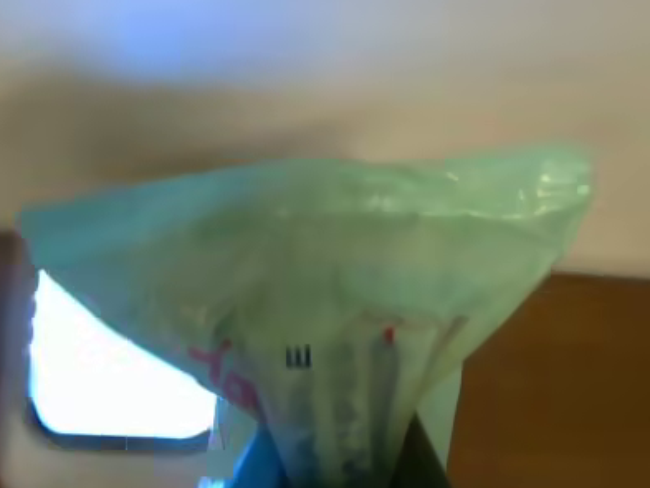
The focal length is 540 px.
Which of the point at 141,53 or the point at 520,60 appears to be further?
the point at 141,53

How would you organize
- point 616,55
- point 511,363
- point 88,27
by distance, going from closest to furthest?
point 616,55 → point 88,27 → point 511,363

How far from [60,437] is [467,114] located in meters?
0.229

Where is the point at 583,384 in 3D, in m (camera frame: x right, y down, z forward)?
(0.118, 0.064, 0.241)

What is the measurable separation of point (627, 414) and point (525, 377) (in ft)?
0.149

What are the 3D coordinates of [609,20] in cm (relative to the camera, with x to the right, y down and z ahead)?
(8.7, -6.9, 16.2)

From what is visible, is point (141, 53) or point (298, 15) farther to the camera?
point (141, 53)

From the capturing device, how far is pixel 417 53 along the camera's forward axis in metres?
0.183

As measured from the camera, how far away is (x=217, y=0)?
0.177 metres

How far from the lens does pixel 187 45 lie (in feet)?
0.634

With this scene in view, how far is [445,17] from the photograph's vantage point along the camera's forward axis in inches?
6.68

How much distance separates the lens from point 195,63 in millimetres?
200

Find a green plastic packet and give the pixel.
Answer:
(315,270)

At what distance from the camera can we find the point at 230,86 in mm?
207

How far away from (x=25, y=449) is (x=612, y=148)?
286 millimetres

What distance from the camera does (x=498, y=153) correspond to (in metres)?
0.219

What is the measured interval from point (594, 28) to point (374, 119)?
8.2 cm

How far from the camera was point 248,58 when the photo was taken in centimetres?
19.4
